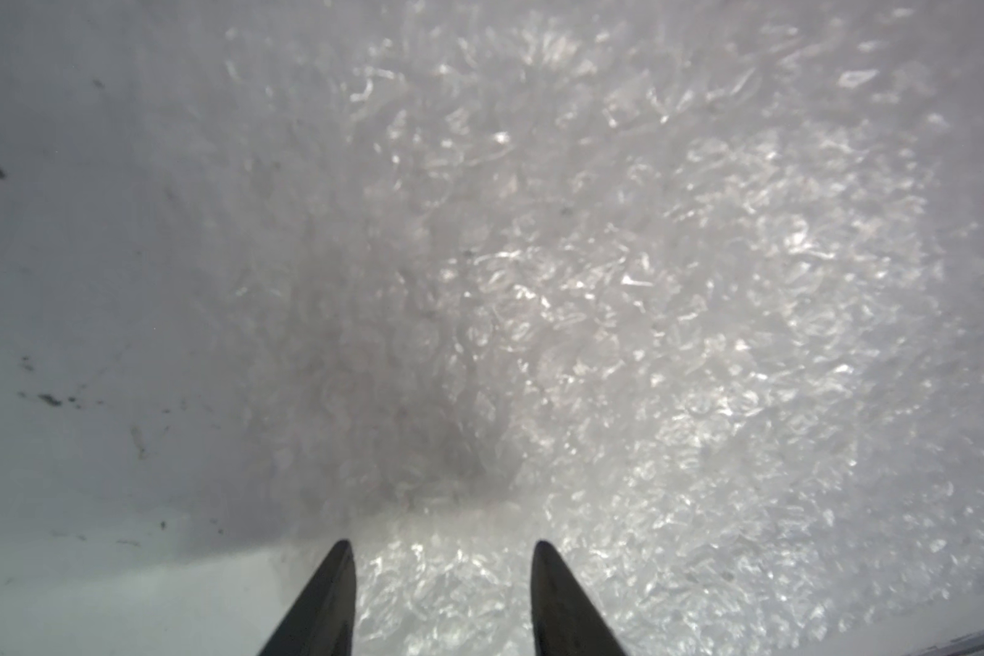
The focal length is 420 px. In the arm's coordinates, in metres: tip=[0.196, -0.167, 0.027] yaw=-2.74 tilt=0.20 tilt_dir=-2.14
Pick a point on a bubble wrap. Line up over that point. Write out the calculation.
Bubble wrap: at (637, 225)
Going straight down, the gripper lands at: (444, 523)
Gap right in the picture ≈ 0.041 m
Gap up in the picture ≈ 0.068 m
Picture right, in the arm's axes = (cos(yaw), sin(yaw)) = (cos(-2.74), sin(-2.74)) = (-0.920, -0.391)
Picture up, in the arm's axes = (-sin(yaw), cos(yaw)) = (0.391, -0.920)
Move = gap right · picture right + gap up · picture up = 0.041 · (-0.920, -0.391) + 0.068 · (0.391, -0.920) = (-0.011, -0.079) m
Goal = tip + move = (0.196, -0.167) + (-0.011, -0.079) = (0.185, -0.246) m
Length of the move = √((-0.011)² + (-0.079)²) = 0.080 m
Lined up already (within 0.02 m)? 0.080 ≥ 0.02, so no
